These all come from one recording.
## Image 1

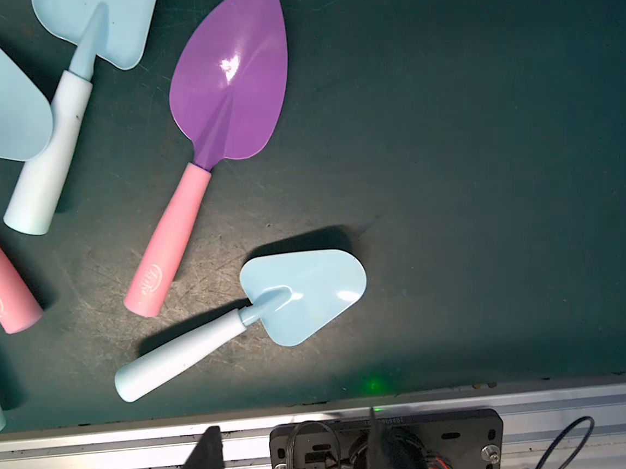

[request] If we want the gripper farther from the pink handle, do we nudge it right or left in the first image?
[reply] right
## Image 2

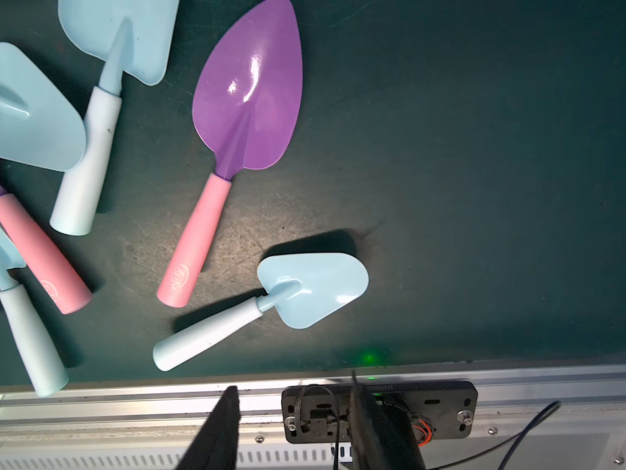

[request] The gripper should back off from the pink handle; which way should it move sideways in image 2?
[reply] right
